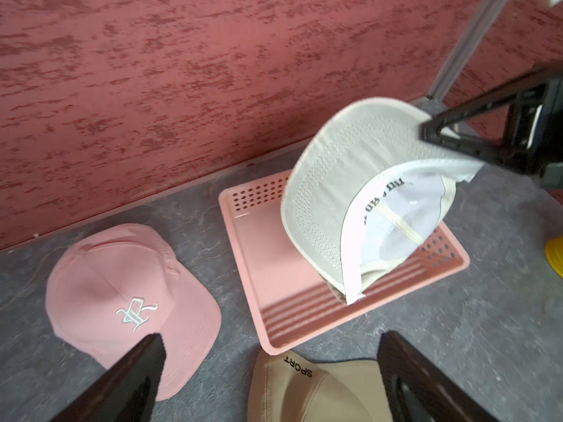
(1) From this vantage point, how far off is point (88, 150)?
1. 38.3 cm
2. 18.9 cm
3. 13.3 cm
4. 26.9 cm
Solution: 1
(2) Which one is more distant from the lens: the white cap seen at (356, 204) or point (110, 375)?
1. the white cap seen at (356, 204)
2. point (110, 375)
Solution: 1
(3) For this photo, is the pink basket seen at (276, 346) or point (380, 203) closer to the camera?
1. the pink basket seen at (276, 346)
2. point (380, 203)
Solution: 2
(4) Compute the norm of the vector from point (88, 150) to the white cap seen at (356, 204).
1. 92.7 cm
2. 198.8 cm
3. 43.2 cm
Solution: 3
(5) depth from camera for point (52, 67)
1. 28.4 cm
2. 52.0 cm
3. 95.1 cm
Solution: 1
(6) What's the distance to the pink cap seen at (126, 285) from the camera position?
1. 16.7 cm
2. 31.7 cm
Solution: 2
